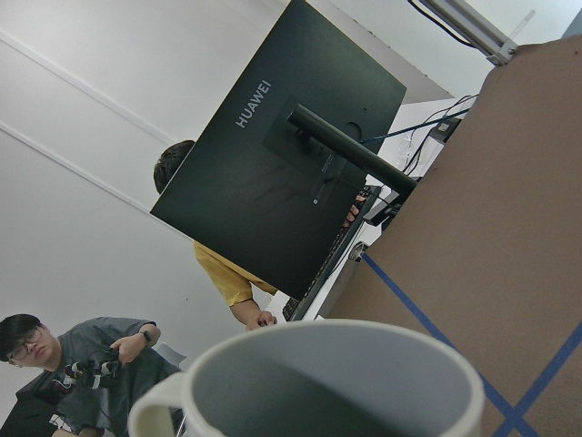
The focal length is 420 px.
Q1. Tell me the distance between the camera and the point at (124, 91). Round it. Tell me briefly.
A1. Around 2.4 metres.

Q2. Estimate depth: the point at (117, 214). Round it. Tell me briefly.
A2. About 2.5 metres.

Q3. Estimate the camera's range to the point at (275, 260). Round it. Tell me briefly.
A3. About 0.8 metres from the camera.

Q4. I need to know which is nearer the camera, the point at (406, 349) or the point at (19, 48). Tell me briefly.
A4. Closer: the point at (406, 349)

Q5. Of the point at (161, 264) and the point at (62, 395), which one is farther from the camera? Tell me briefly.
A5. the point at (161, 264)

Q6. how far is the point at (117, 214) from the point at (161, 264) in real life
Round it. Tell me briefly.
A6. Straight line: 0.4 metres.

